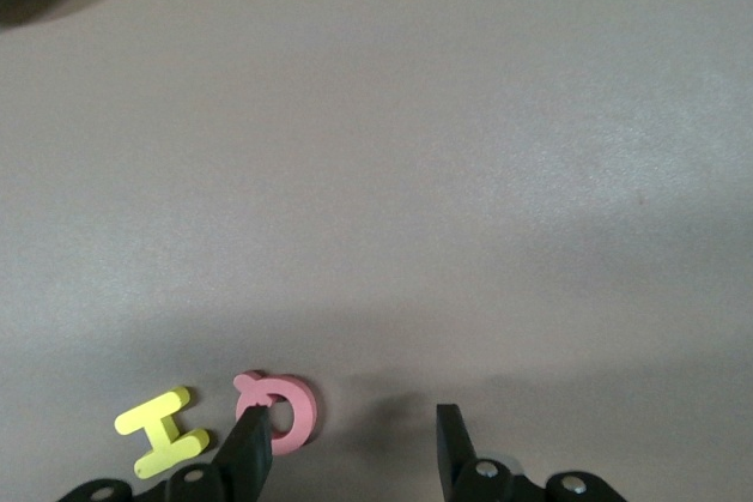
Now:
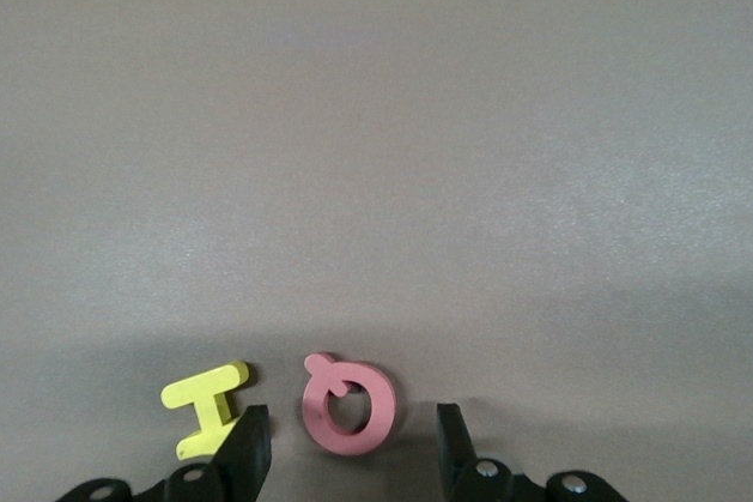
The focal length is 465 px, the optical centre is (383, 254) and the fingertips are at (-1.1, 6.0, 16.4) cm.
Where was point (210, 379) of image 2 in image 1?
[156, 405]
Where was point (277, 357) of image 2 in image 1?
[212, 379]
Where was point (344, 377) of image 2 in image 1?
[268, 390]
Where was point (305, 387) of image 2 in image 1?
[237, 402]
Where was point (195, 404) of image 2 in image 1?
[145, 428]
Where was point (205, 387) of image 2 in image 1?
[152, 412]
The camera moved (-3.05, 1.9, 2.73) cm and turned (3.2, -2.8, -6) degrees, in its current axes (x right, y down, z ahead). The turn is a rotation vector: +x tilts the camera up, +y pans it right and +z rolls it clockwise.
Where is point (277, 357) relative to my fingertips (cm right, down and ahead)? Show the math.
Match in image 1: (212, 379)
Lens distortion: small
Corrected for the turn = (212, 379) rotated by (-3.2, 2.8, 6) degrees = (222, 387)
Shift in x = 222 − 277 = -55 px
Pixels from centre = 222 − 383 = -161 px
Depth = (focal length × move right − pixels from centre × move ahead) / shift = (465 × (-3.05) − (-161) × 2.73) / (-55) = (-1418.25 − (-439.53)) / (-55) = -978.72 / (-55) = 17.8 cm
Right of the camera = (x − centre x) × depth / focal length = (277 − 383) × 17.8 / 465 = -4.1 cm
Down from the camera = (y − centre y) × depth / focal length = (357 − 254) × 17.8 / 465 = 3.9 cm
From the fingertips = (right, down, depth) − fingertips = (-4.1, 3.9, 17.8) − (-1.1, 6.0, 16.4) = (-3.0, -2.1, 1.4) cm
Between the fingers? no
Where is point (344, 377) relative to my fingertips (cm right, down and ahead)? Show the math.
Match in image 1: (268, 390)
Lens distortion: small
Corrected for the turn = (268, 390) rotated by (-3.2, 2.8, 6) degrees = (275, 405)
Shift in x = 275 − 344 = -69 px
Pixels from centre = 275 − 383 = -108 px
Depth = (focal length × move right − pixels from centre × move ahead) / shift = (465 × (-3.05) − (-108) × 2.73) / (-69) = (-1418.25 − (-294.84)) / (-69) = -1123.41 / (-69) = 16.3 cm
Right of the camera = (x − centre x) × depth / focal length = (344 − 383) × 16.3 / 465 = -1.4 cm
Down from the camera = (y − centre y) × depth / focal length = (377 − 254) × 16.3 / 465 = 4.3 cm
From the fingertips = (right, down, depth) − fingertips = (-1.4, 4.3, 16.3) − (-1.1, 6.0, 16.4) = (-0.3, -1.7, -0.1) cm
Between the fingers? maybe
